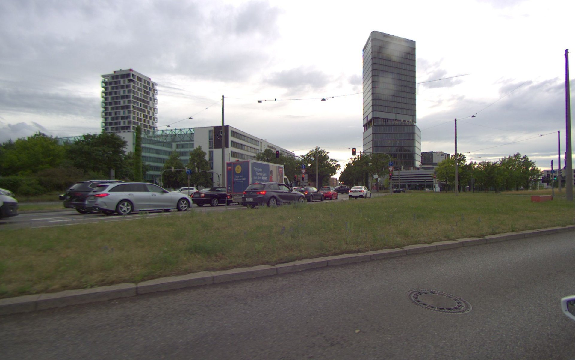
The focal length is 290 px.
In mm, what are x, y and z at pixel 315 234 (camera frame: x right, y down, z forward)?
(580, 1140, 6717)

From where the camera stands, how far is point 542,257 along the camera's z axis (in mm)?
5869

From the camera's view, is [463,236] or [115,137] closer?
[463,236]

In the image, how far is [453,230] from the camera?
7.80 metres

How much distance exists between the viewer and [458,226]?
849 centimetres

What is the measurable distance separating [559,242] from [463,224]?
211cm

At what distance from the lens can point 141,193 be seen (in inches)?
532

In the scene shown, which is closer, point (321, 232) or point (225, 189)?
point (321, 232)

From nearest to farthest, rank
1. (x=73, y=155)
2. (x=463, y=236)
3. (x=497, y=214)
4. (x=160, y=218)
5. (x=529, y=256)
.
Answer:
1. (x=529, y=256)
2. (x=463, y=236)
3. (x=160, y=218)
4. (x=497, y=214)
5. (x=73, y=155)

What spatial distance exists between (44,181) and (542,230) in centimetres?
5230

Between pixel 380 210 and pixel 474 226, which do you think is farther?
pixel 380 210

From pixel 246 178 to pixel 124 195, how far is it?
7.50 m

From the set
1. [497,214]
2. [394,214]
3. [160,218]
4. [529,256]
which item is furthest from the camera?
[497,214]

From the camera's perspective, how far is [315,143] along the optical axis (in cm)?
7783

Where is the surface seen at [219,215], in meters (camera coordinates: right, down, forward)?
(-2.13, 0.97, 8.90)

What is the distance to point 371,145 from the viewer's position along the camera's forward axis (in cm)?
4131

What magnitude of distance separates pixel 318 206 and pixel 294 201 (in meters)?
1.39

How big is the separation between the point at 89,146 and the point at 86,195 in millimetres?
51698

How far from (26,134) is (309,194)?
72.0m

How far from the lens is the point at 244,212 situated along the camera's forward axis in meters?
9.69

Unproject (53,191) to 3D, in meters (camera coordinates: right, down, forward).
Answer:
(-31.95, 1.18, 39.82)

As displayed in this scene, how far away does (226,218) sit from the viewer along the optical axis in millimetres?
7857

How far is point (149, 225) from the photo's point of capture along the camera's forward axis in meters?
7.07
